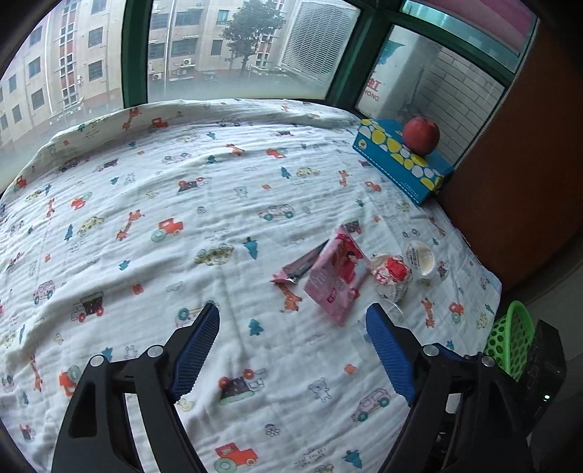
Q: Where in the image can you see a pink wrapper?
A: (x=337, y=278)
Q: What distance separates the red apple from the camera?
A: About 14.2 inches.
